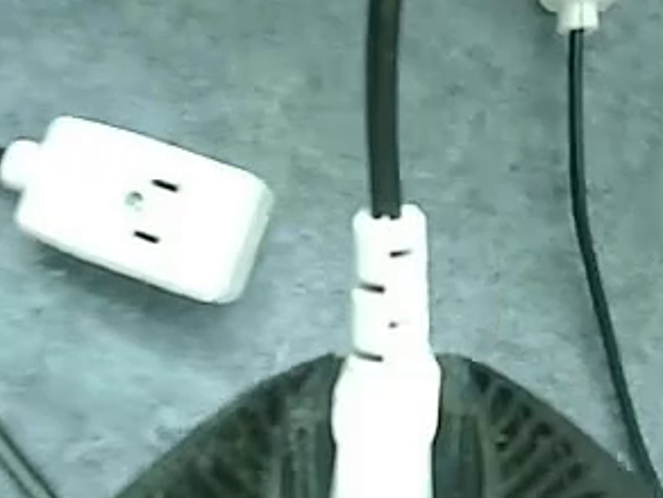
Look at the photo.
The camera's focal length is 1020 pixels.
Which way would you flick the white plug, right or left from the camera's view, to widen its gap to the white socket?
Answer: right
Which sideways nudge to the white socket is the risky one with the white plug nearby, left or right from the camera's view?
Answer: right
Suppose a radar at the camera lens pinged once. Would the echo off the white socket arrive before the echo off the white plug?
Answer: no
